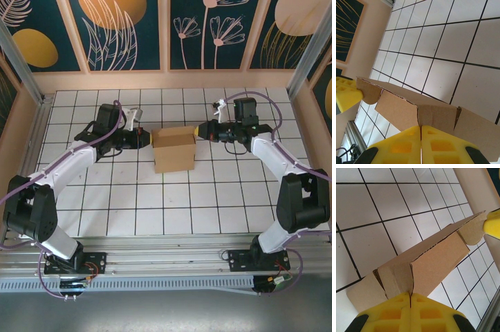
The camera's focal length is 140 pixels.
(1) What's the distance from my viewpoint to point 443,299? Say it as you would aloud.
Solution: Thirty-eight centimetres.
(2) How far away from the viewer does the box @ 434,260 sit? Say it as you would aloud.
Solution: Sixteen centimetres.
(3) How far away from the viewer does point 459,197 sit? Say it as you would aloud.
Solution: Sixty-one centimetres.
